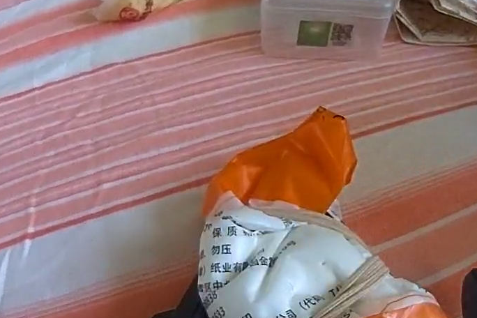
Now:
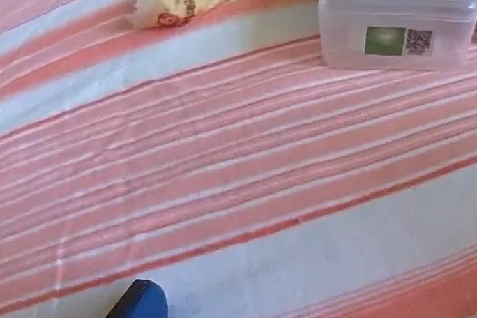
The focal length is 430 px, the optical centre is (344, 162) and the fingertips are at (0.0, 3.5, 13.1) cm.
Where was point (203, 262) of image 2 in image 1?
[162, 204]
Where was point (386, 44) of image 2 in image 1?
[315, 35]
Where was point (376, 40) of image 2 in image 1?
[307, 32]
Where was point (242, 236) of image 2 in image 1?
[195, 182]
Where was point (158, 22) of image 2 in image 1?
[120, 16]
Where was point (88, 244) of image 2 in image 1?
[59, 193]
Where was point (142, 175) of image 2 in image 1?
[108, 137]
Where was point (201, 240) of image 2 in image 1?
[161, 186]
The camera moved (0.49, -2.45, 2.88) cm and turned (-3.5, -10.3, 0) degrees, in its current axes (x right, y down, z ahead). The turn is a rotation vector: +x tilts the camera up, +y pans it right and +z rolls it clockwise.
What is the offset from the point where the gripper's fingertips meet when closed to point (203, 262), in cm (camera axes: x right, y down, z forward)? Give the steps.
Same point in image 1: (162, 204)
Lens distortion: large, but it mostly cancels out here
Corrected for the turn = (162, 204) rotated by (3.5, 10.3, 0) degrees = (248, 176)
Disparity in y = 176 - 262 = -86 px
Pixels from centre = 176 - 162 = 14 px
Depth = (focal length * move down - pixels from centre * move ahead) / disparity = (430 * (-2.45) - 14 * 2.88) / (-86) = (-1053.5 - 40.32) / (-86) = -1093.82 / (-86) = 12.7 cm
Right of the camera ≈ -4.4 cm
Down from the camera ≈ 3.1 cm
From the fingertips = (right, down, depth) - fingertips = (-4.4, 3.1, 12.7) - (0.0, 3.5, 13.1) = (-4.4, -0.4, -0.4) cm
Would the fingertips close on that exact spot? maybe
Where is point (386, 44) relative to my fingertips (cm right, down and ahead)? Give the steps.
Same point in image 1: (315, 35)
Lens distortion: small
Corrected for the turn = (315, 35) rotated by (3.5, 10.3, 0) degrees = (393, 5)
Disparity in y = 5 - 44 = -39 px
Pixels from centre = 5 - 162 = -157 px
Depth = (focal length * move down - pixels from centre * move ahead) / disparity = (430 * (-2.45) - (-157) * 2.88) / (-39) = (-1053.5 - (-452.16)) / (-39) = -601.34 / (-39) = 15.4 cm
Right of the camera = (x - centre x) * depth / focal length = (386 - 344) * 15.4 / 430 = 1.5 cm
Down from the camera = (y - centre y) * depth / focal length = (44 - 162) * 15.4 / 430 = -4.2 cm
From the fingertips = (right, down, depth) - fingertips = (1.5, -4.2, 15.4) - (0.0, 3.5, 13.1) = (1.5, -7.7, 2.3) cm
Would the fingertips close on that exact spot? no
